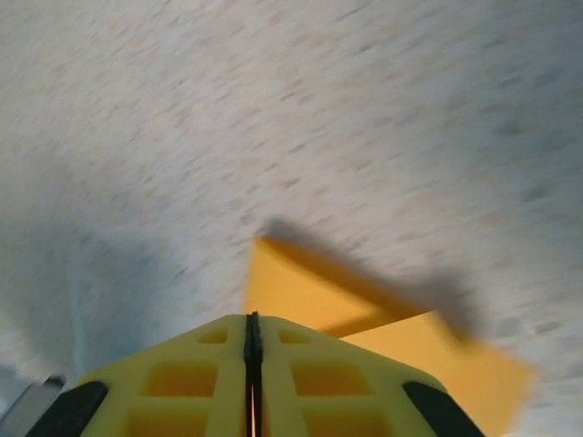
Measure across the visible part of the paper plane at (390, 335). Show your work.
Actual size ~ 9.9 cm
Edges: (249, 263), (521, 403)
Size in pixels = sqrt((521 - 249)**2 + (403 - 263)**2) = 306 px
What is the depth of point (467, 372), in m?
0.120
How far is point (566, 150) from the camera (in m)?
0.102
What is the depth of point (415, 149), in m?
0.128
